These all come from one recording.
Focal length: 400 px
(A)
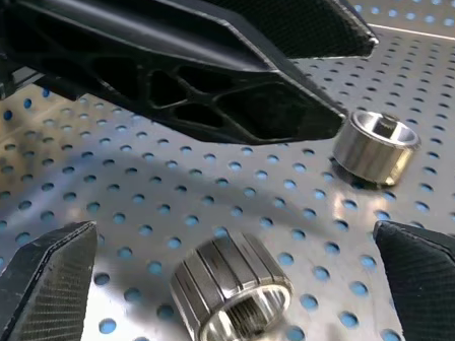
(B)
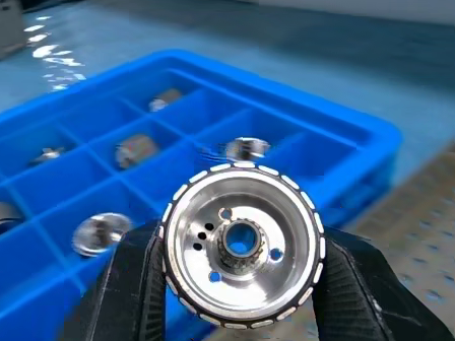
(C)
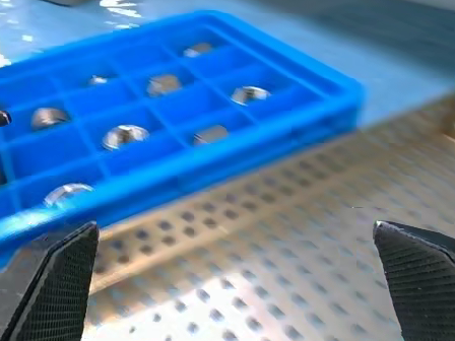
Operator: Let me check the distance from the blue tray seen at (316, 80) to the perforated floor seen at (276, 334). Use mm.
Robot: 195
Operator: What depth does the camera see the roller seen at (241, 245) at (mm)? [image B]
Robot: 94
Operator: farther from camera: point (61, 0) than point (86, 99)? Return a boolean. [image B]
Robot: true
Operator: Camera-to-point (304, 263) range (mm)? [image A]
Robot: 171
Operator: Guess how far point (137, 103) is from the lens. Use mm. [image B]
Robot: 342
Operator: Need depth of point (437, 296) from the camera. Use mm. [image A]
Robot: 80
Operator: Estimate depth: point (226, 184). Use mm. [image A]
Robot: 210
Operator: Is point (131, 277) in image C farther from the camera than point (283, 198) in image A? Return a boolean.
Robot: true
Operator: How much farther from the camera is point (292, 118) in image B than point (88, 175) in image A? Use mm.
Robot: 63
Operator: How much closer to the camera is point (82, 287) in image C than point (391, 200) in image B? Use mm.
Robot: 147
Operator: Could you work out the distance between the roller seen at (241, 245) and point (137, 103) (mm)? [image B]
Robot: 272
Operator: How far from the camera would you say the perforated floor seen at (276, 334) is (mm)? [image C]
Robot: 213
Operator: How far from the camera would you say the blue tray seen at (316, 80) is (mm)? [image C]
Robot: 321
